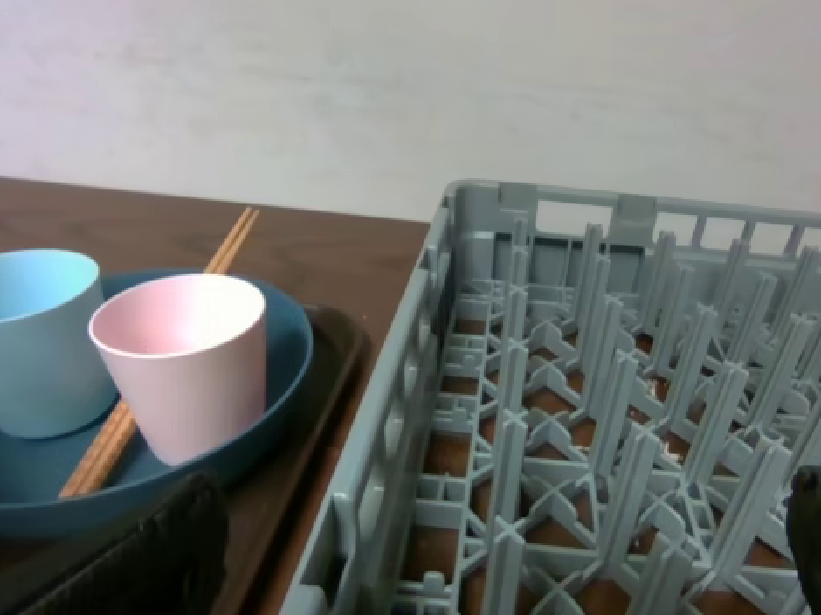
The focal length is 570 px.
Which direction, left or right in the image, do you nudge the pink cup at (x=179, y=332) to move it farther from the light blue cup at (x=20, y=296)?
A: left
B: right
B
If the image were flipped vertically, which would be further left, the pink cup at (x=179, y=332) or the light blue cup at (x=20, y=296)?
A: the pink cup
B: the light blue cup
B
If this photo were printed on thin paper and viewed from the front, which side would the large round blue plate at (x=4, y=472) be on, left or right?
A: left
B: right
A
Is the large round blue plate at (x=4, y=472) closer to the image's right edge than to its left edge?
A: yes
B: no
B
